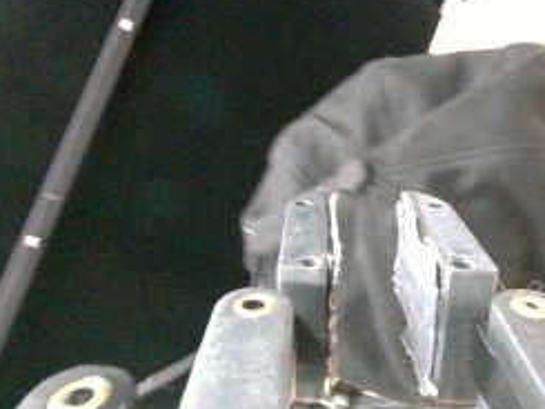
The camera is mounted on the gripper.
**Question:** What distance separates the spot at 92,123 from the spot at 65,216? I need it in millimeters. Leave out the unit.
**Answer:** 222

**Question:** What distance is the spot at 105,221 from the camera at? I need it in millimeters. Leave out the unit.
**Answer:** 1188

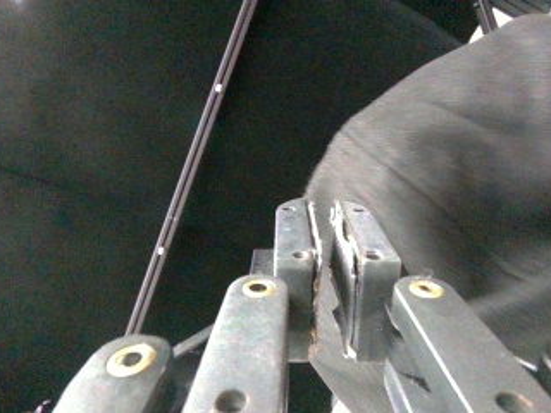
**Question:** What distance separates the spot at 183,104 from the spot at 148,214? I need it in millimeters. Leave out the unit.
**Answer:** 350

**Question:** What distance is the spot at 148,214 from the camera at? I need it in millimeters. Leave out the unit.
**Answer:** 1152

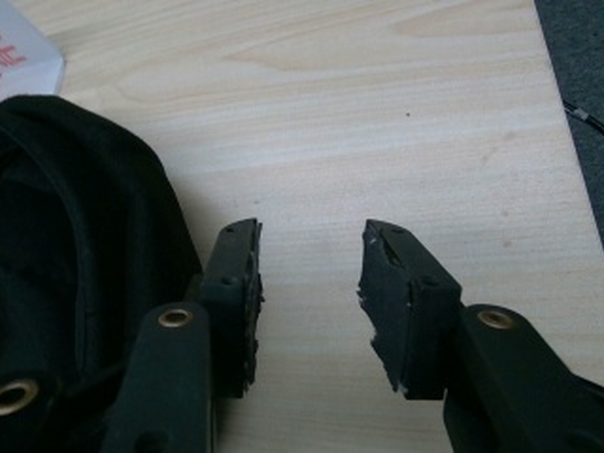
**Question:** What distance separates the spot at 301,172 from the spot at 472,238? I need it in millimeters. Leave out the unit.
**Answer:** 74

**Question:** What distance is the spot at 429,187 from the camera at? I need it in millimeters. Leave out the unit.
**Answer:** 165

